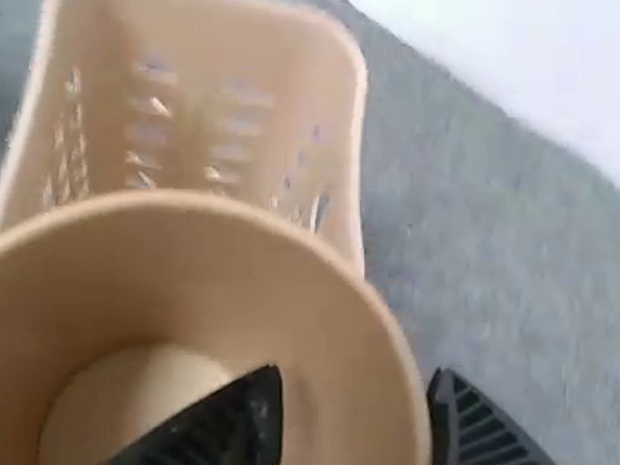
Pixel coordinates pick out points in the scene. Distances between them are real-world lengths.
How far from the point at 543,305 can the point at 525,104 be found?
138 mm

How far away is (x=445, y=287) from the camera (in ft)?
1.172

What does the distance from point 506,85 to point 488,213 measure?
0.105 metres

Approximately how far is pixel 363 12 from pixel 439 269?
0.642 feet

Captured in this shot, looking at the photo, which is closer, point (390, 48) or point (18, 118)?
point (18, 118)

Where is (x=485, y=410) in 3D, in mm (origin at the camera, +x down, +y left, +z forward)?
(30, -30, 114)

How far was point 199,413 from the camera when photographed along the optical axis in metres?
0.110

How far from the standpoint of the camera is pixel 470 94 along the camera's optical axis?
0.422 m

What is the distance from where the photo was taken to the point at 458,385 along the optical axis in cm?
12.2

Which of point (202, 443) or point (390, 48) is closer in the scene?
point (202, 443)

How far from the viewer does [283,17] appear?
205 millimetres

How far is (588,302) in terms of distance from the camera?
384 mm

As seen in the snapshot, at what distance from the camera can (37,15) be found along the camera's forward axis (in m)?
0.348

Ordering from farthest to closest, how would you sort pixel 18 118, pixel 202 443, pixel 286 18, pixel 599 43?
pixel 599 43, pixel 18 118, pixel 286 18, pixel 202 443

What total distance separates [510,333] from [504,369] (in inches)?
0.82

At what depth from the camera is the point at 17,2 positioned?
347 mm

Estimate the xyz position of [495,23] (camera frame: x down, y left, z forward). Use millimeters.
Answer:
(-131, -117, 431)
